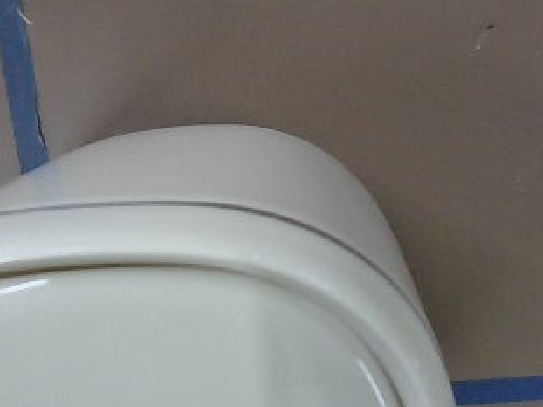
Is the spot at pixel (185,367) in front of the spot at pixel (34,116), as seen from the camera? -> yes
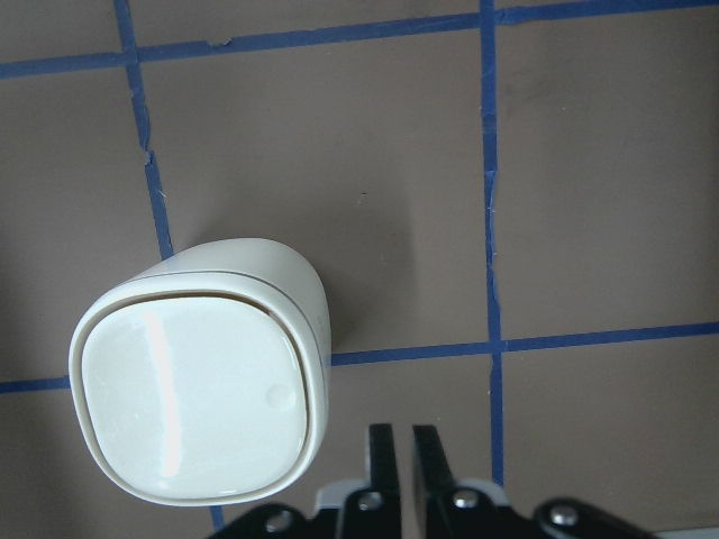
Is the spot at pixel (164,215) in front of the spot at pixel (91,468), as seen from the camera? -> yes
